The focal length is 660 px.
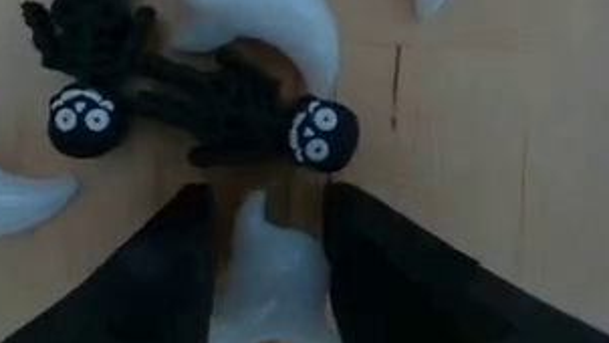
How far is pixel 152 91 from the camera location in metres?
0.10

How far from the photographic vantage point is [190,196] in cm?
10.0

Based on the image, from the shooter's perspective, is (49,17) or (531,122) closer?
(49,17)

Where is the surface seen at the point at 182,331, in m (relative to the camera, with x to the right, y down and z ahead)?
(-0.013, 0.017, 0.071)

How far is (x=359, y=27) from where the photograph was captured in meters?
0.11

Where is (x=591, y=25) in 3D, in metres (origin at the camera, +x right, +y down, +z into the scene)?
(0.047, -0.024, 0.115)

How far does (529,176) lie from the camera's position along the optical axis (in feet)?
0.38

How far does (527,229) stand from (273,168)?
44 mm

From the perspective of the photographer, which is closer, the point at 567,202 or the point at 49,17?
the point at 49,17

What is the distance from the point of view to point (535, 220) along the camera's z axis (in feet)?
0.39

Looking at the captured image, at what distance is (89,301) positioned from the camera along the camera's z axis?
0.217 ft

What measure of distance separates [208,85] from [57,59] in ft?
0.08

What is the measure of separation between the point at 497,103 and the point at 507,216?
0.02 m

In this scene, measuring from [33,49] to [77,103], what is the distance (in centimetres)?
1.7

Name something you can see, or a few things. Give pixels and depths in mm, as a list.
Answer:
- white ghost (267, 309): 107 mm

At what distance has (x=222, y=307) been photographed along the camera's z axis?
0.353 ft

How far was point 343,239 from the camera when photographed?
0.10 metres

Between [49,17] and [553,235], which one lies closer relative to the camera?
[49,17]
